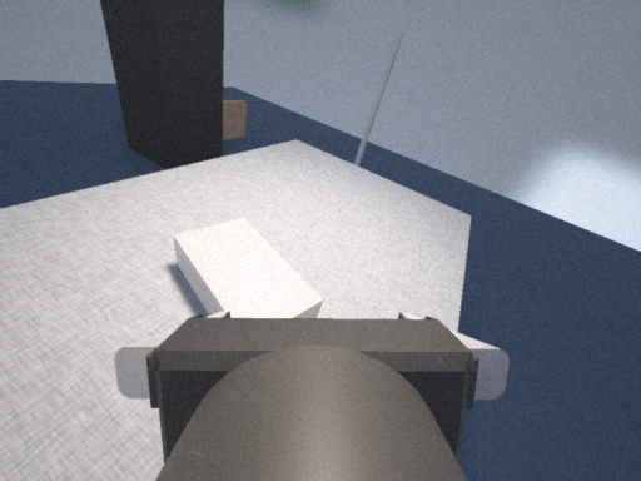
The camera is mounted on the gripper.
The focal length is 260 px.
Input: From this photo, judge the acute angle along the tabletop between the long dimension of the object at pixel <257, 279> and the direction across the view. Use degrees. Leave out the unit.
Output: 47
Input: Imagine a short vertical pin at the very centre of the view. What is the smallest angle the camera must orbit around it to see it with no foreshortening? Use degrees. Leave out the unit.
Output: 36
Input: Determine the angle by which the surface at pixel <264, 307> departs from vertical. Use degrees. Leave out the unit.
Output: 90
